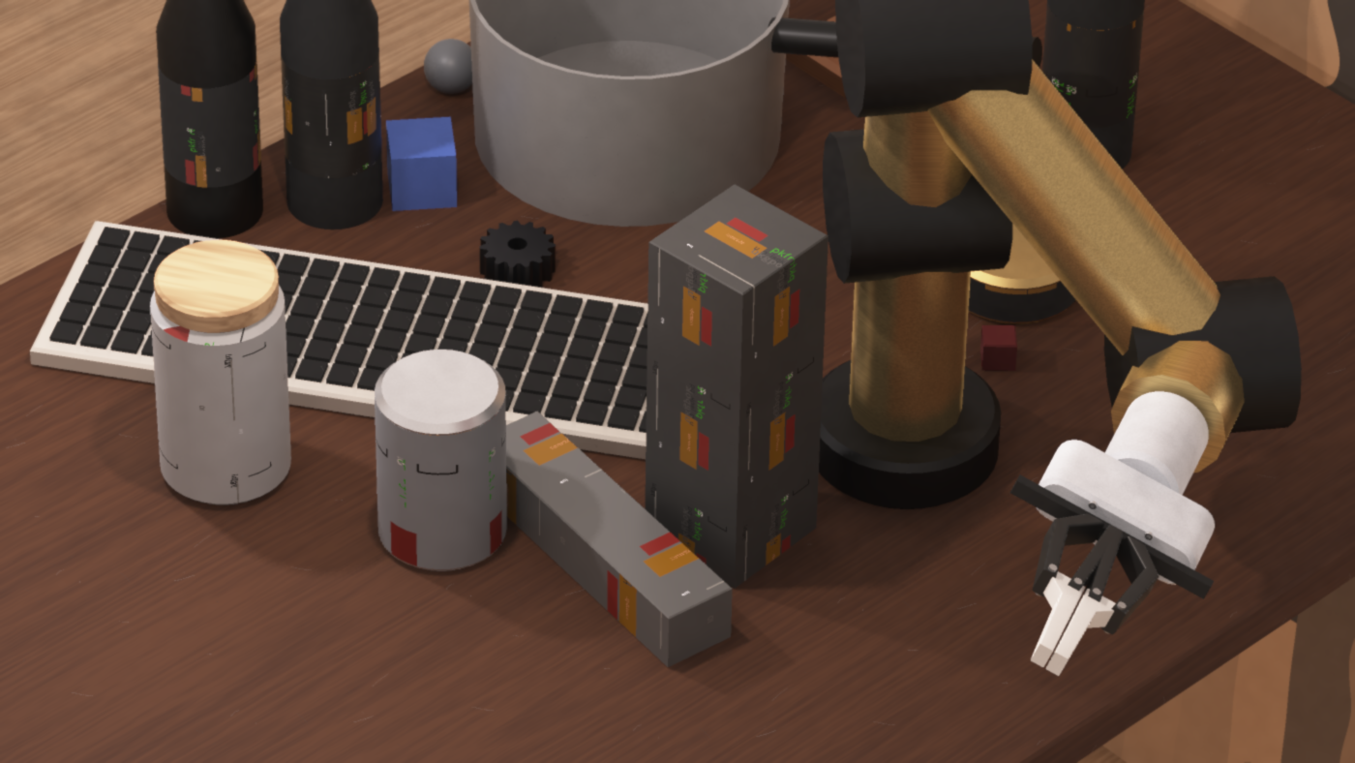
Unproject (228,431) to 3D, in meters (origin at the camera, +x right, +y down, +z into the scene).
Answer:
(-0.257, 0.029, 3.030)

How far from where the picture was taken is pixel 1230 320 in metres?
2.952

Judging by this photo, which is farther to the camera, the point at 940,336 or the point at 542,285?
the point at 542,285

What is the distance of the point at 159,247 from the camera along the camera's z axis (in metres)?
3.231

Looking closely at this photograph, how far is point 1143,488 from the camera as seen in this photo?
9.386ft

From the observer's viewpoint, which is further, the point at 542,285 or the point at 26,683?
the point at 542,285

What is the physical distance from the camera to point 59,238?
14.564 ft

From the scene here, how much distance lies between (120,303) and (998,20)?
61.9 centimetres

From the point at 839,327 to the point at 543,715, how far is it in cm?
38.6

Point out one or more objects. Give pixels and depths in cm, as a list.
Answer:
- box (612, 544): 299.3 cm
- block (421, 164): 327.0 cm

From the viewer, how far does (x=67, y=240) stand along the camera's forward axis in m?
4.437

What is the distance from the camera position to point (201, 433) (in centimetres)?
303.2

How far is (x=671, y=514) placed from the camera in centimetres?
303.0

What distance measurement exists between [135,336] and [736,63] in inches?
15.83

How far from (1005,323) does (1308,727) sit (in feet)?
2.237

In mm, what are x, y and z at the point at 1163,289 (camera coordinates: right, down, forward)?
(270, -51, 2938)

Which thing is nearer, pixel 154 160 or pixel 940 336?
pixel 940 336

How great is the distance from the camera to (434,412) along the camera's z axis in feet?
9.741
